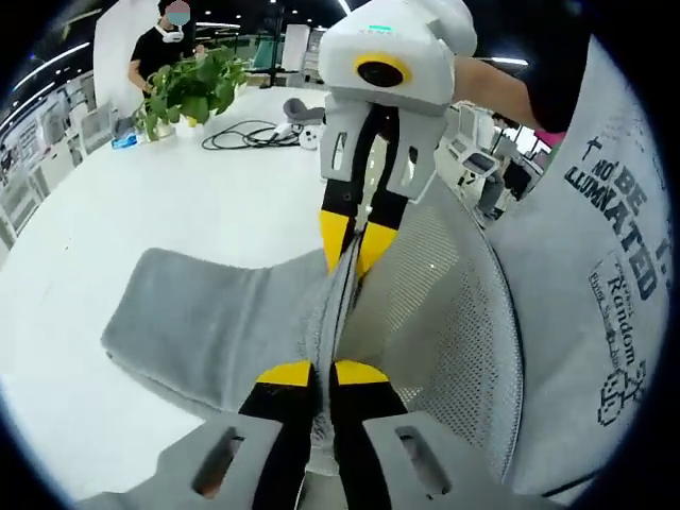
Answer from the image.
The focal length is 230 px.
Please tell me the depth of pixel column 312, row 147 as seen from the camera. ~56.6 cm
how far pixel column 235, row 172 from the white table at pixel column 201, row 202 ~12.0 cm
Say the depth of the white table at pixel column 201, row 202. ~36.8 cm
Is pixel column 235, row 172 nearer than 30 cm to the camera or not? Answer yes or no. no
